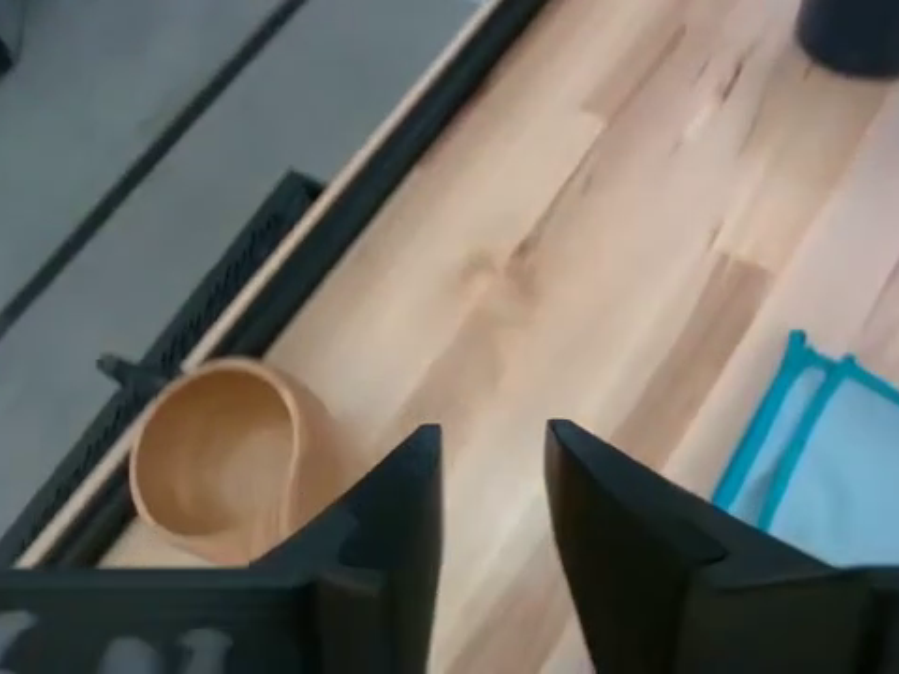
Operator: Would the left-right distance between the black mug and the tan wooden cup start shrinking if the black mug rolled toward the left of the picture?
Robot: yes
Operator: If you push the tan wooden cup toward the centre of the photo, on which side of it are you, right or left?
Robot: left
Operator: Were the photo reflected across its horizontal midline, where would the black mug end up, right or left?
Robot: right
